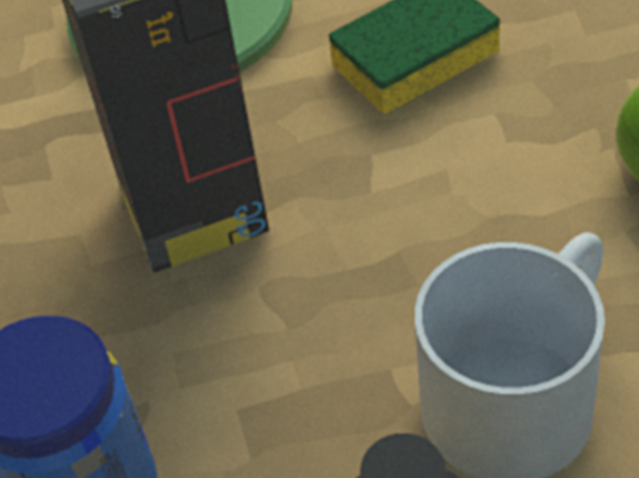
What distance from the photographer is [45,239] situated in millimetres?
733

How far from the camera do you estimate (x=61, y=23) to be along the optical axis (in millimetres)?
849

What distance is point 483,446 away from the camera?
594 mm

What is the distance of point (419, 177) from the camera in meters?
0.74

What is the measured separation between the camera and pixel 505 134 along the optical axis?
29.57 inches

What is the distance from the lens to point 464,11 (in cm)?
78.0

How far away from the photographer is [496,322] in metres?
0.65

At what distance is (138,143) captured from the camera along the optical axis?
0.64 m
